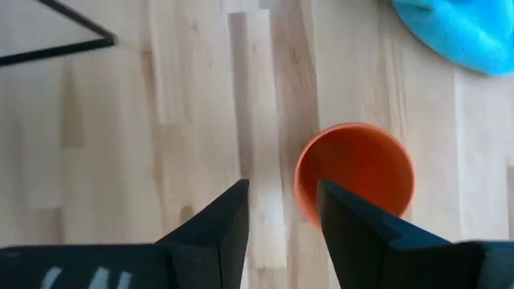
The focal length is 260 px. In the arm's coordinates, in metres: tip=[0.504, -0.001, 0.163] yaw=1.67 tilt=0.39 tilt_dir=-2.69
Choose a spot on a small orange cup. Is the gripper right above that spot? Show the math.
Small orange cup: at (356, 173)
Spot straight below the gripper: (293, 163)
Gap right in the picture ≈ 0.060 m
Gap up in the picture ≈ -0.008 m
Picture right, in the arm's axes = (cos(yaw), sin(yaw)) = (cos(1.67), sin(1.67)) = (-0.099, 0.995)
Picture up, in the arm's axes = (-sin(yaw), cos(yaw)) = (-0.995, -0.099)
Move = gap right · picture right + gap up · picture up = 0.060 · (-0.099, 0.995) + (-0.008) · (-0.995, -0.099) = (0.002, 0.060) m
Goal = tip + move = (0.504, -0.001) + (0.002, 0.060) = (0.506, 0.059) m
Distance to move = √(0.002² + 0.060²) = 0.060 m
Lined up (within 0.02 m)? 0.060 ≥ 0.02, so no
